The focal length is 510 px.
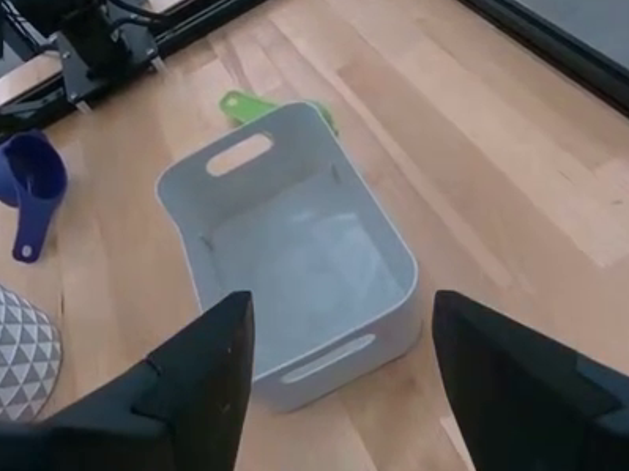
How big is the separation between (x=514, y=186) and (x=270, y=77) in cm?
28.8

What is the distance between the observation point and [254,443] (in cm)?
33.8

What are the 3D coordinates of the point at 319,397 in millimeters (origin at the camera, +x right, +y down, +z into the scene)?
(3, 106, 338)

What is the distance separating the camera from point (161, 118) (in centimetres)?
56.3

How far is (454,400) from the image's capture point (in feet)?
0.34

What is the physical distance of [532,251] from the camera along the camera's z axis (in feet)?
1.13

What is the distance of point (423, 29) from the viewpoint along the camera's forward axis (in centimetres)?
51.1

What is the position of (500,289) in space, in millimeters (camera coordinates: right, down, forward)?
(122, 35, 339)

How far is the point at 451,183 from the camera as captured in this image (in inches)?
15.74

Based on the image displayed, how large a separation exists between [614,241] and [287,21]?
0.43 metres

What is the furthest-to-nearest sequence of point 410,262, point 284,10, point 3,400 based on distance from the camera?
point 284,10, point 3,400, point 410,262

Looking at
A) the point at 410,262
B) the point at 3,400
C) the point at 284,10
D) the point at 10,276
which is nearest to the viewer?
the point at 410,262

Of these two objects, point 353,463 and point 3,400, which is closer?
point 353,463

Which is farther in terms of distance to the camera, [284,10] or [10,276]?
[284,10]

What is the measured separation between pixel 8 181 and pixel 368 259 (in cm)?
35.8

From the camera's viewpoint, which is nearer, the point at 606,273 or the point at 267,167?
the point at 606,273

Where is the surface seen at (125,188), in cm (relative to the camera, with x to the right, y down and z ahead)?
(-19.2, -4.8, 51.8)

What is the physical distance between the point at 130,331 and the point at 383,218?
0.783ft

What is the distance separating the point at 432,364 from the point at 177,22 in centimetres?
52.6

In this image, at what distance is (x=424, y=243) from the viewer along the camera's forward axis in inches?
14.86

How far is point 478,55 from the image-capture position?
1.528 ft

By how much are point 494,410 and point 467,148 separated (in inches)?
13.96

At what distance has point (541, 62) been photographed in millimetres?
437
